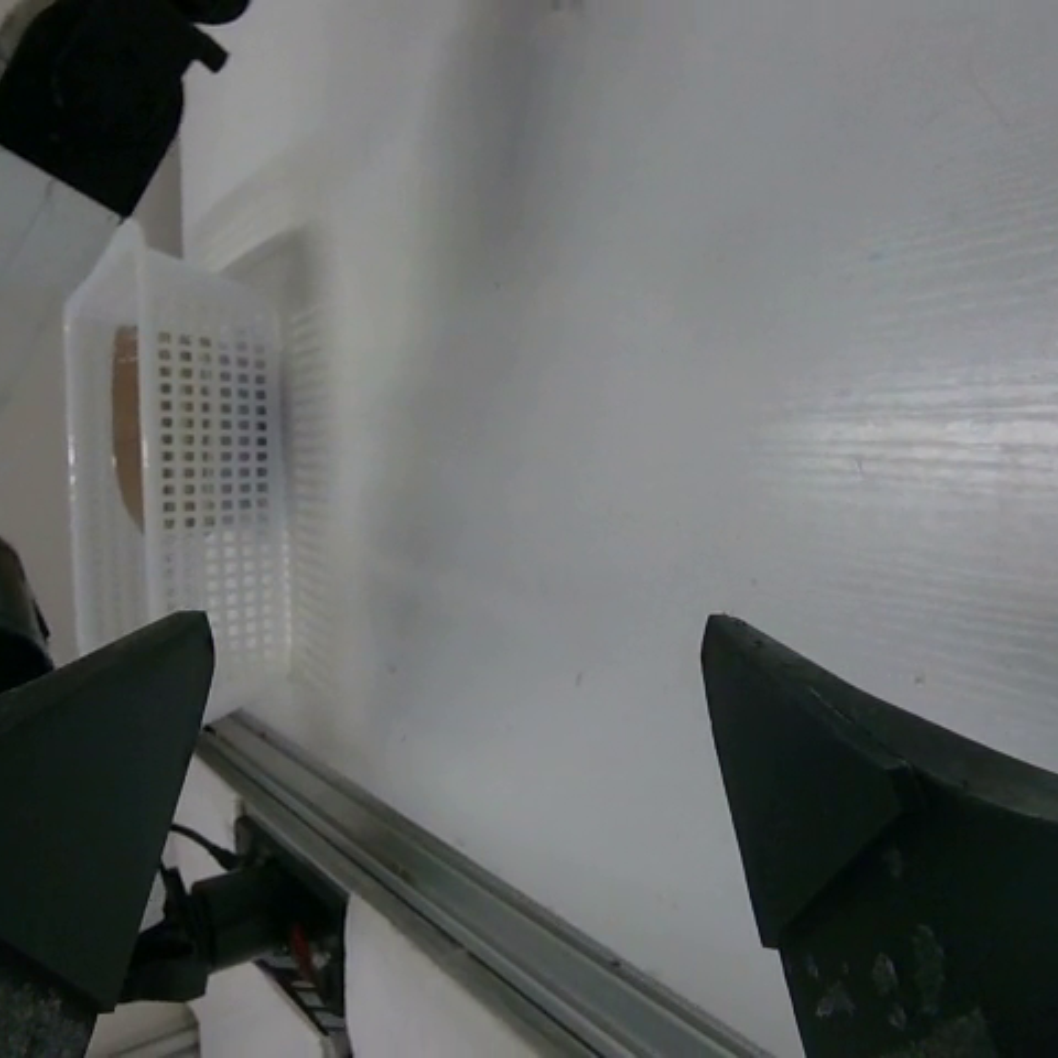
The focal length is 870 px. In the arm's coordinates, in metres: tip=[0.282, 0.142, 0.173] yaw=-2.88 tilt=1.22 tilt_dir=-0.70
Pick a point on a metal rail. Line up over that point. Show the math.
Metal rail: at (567, 992)
Going straight down, the gripper lands at: (937, 598)
Gap right in the picture ≈ -0.168 m
Gap up in the picture ≈ -0.184 m
Picture right, in the arm's axes = (cos(yaw), sin(yaw)) = (cos(-2.88), sin(-2.88)) = (-0.966, -0.259)
Picture up, in the arm's axes = (-sin(yaw), cos(yaw)) = (0.259, -0.966)
Move = gap right × picture right + gap up × picture up = -0.168 × (-0.966, -0.259) + (-0.184) × (0.259, -0.966) = (0.115, 0.221) m
Target = tip + move = (0.282, 0.142) + (0.115, 0.221) = (0.397, 0.363) m
Distance to move = √(0.115² + 0.221²) = 0.249 m
Lined up to begin with (within 0.02 m)? 0.249 ≥ 0.02, so no
